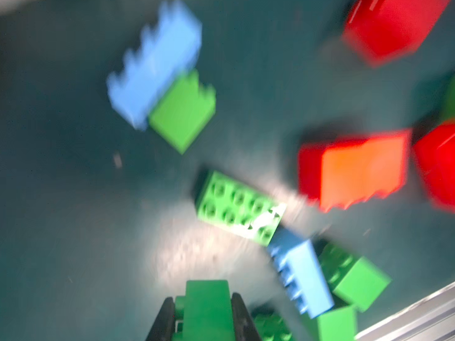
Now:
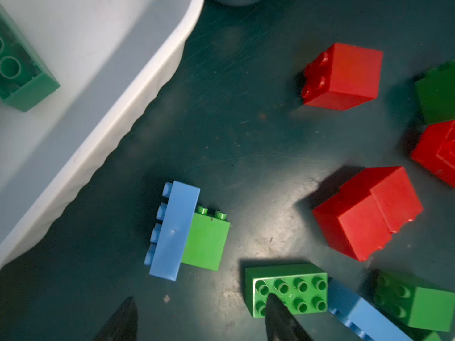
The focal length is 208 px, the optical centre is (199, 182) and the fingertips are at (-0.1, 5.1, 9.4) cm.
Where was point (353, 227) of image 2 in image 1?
[332, 171]
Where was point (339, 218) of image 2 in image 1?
[325, 152]
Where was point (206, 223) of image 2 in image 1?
[191, 91]
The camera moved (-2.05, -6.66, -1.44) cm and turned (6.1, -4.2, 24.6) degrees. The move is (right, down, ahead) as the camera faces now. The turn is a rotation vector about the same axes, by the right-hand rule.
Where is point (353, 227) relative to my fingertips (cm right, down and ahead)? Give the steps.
Match in image 1: (332, 171)
Lens distortion: small
Without the rotation = (332, 171) rotated by (-6.1, 4.2, -24.6) degrees = (339, 133)
Disparity in y = 133 − 227 = -94 px
Pixels from centre = 133 − 182 = -49 px
Depth = (focal length × move down − pixels from centre × move ahead) / disparity = (208 × (-6.66) − (-49) × (-1.44)) / (-94) = (-1385.28 − 70.56) / (-94) = -1455.84 / (-94) = 15.5 cm
Right of the camera ≈ 11.5 cm
Down from the camera ≈ 3.1 cm
Offset = (right, down, depth) − fingertips = (11.5, 3.1, 15.5) − (-0.1, 5.1, 9.4) = (11.6, -2.0, 6.1) cm
Between the fingers? no
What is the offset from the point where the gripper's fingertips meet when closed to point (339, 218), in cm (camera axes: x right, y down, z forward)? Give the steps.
Match in image 1: (325, 152)
Lens distortion: small
Without the rotation = (325, 152) rotated by (-6.1, 4.2, -24.6) degrees = (323, 119)
Disparity in y = 119 − 218 = -99 px
Pixels from centre = 119 − 182 = -63 px
Depth = (focal length × move down − pixels from centre × move ahead) / disparity = (208 × (-6.66) − (-63) × (-1.44)) / (-99) = (-1385.28 − 90.72) / (-99) = -1476 / (-99) = 14.9 cm
Right of the camera ≈ 10.1 cm
Down from the camera ≈ 2.4 cm
Offset = (right, down, depth) − fingertips = (10.1, 2.4, 14.9) − (-0.1, 5.1, 9.4) = (10.2, -2.7, 5.5) cm
Between the fingers? no
